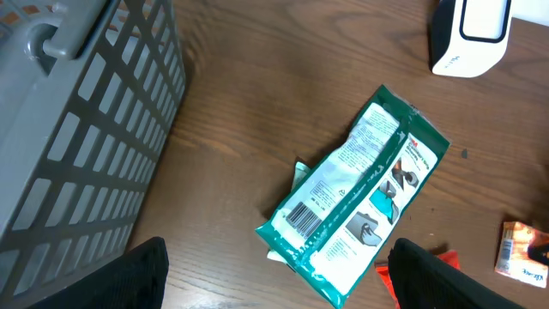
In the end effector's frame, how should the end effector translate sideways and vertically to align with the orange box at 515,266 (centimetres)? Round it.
Aligning the claw with the orange box at 515,266 in the tool frame takes 33 centimetres right and 23 centimetres down.
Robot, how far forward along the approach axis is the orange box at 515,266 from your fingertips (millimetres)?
Projected onto the approach axis, the distance from the fingertips to the orange box at 515,266 comes to 202 millimetres.
